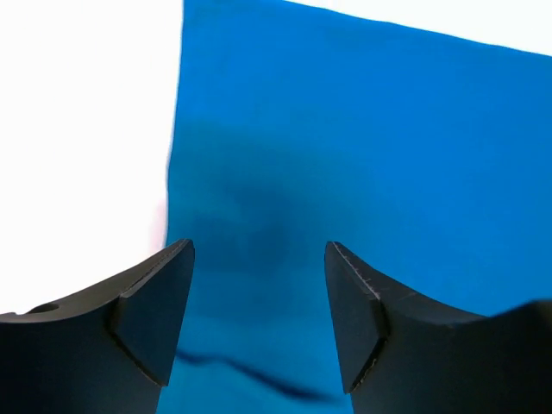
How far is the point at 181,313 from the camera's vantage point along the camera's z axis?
0.434ft

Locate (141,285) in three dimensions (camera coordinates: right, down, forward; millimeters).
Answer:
(-35, 21, 93)

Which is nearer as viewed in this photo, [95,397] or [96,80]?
[95,397]

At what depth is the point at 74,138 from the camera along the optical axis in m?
0.21

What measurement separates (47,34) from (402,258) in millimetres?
256

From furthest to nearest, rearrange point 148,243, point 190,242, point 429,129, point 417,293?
point 148,243
point 429,129
point 190,242
point 417,293

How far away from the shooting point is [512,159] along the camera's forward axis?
0.641 ft

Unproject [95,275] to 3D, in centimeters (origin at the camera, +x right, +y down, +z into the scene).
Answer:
(-12.4, 4.8, 23.9)

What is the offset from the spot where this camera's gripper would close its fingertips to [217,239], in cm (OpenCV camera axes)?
(-2.7, 0.3, 7.1)

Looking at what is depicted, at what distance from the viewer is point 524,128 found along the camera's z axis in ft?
0.62

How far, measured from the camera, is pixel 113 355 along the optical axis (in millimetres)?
76

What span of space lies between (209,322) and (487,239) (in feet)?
0.63

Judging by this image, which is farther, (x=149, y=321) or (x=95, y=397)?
(x=149, y=321)

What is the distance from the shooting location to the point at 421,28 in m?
0.18

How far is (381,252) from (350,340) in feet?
0.41

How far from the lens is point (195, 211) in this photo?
0.22 meters

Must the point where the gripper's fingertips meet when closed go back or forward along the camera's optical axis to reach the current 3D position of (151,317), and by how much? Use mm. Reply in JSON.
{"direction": "back", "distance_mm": 50}

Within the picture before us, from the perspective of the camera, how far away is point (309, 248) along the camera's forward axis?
0.22 metres

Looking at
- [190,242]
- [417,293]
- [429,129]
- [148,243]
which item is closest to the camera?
[417,293]

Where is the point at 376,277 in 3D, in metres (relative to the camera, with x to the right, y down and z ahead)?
(0.032, 0.020, 0.098)

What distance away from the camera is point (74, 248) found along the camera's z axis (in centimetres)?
23.4

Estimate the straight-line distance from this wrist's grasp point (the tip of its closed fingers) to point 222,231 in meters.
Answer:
0.07

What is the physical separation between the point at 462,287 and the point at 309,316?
10.4 cm

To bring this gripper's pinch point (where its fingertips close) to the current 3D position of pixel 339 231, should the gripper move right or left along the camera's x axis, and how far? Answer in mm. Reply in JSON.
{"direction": "right", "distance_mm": 51}

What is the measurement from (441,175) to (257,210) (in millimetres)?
114
